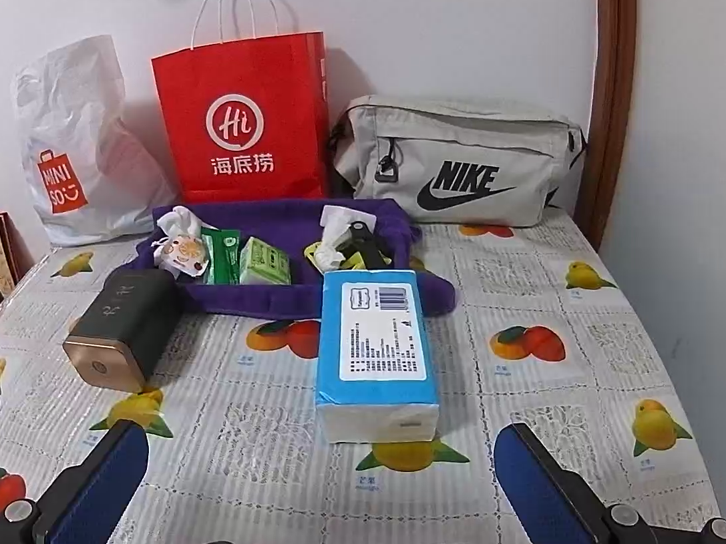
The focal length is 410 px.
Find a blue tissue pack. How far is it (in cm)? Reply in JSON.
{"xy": [379, 344], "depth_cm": 32.0}
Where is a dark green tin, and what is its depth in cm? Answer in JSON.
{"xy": [127, 325], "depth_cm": 35.2}
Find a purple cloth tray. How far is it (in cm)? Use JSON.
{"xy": [274, 298], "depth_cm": 42.6}
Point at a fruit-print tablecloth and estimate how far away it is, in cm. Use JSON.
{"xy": [300, 520], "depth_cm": 26.7}
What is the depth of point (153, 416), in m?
0.347
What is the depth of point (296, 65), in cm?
47.3
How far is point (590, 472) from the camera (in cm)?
26.3
